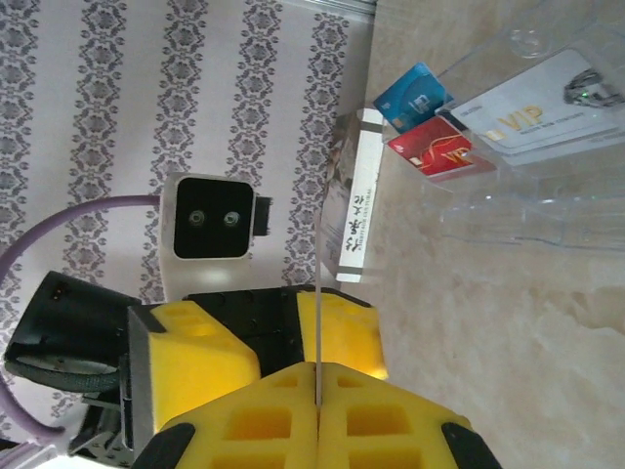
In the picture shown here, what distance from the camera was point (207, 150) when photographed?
2.358 ft

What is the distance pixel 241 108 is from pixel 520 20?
51.5 centimetres

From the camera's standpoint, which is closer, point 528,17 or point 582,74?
point 582,74

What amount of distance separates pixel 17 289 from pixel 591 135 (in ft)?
2.715

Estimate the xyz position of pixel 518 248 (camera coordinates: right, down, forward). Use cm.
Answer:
(15.7, 0.8, 29.2)

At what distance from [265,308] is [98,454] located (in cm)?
18.7

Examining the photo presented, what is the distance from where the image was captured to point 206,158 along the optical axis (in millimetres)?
720

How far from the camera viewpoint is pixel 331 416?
0.216ft

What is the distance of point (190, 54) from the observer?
69.4 cm

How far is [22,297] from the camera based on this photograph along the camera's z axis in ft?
2.206

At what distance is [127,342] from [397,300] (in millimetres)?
337

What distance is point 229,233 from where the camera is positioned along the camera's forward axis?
0.203 metres

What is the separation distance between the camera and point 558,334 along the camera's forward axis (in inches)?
9.80

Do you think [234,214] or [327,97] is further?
[327,97]

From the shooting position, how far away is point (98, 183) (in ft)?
2.242

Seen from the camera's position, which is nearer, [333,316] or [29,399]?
[333,316]

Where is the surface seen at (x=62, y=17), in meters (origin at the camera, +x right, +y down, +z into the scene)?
(-0.426, -0.376, 0.645)
